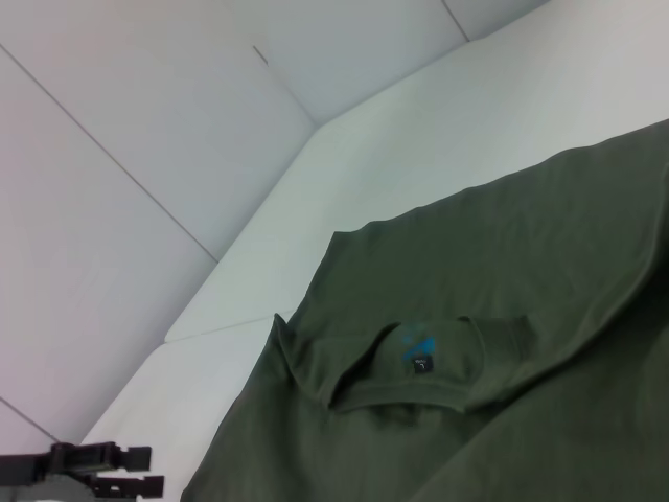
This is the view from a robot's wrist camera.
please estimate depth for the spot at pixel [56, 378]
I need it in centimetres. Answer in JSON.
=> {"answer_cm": 97.3}
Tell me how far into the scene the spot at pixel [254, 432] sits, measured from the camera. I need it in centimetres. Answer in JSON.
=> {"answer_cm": 59.7}
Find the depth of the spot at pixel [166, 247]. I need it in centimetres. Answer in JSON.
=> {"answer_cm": 112.8}
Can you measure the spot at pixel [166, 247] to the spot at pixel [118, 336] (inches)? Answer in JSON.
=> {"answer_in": 7.0}
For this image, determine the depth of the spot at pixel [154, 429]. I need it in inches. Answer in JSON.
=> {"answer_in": 31.1}
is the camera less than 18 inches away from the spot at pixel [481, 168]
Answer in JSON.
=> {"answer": false}
